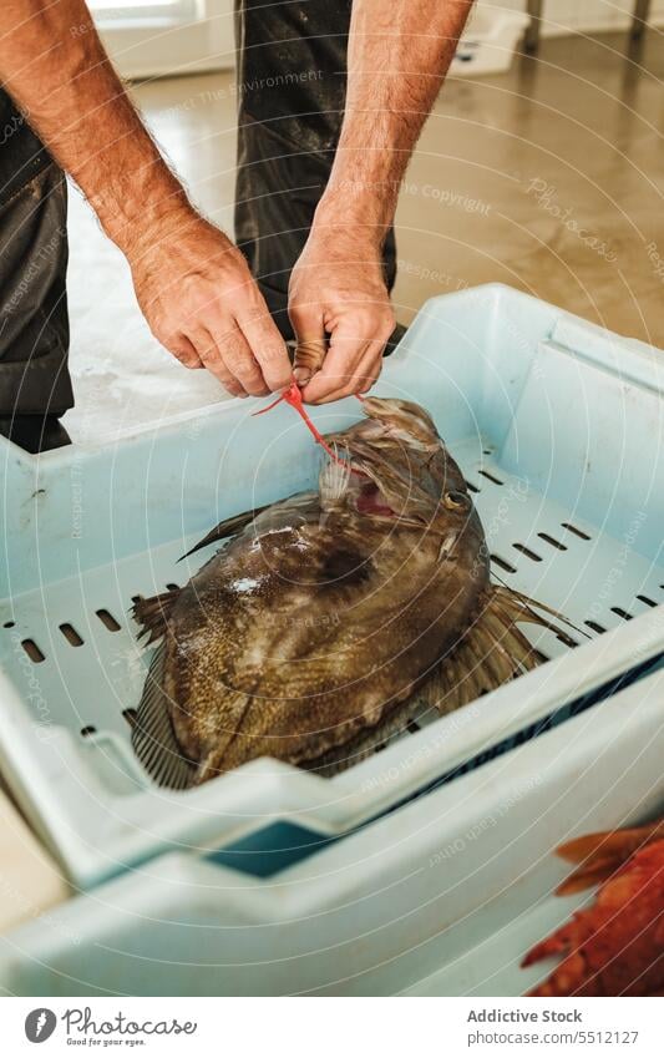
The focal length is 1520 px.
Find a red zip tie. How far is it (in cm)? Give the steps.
Pixel: (303, 414)
Edges: (280, 395), (363, 476)
Size in the image = √((363 − 280)² + (476 − 395)²) = 116 px
Physical size ≈ 7.5 cm
Depth = focal length × physical size ÷ size in the image = 1520 × 7.5 ÷ 116 = 98.3 cm
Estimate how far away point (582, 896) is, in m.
0.89
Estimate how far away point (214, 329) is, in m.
0.93
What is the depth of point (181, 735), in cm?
87.0
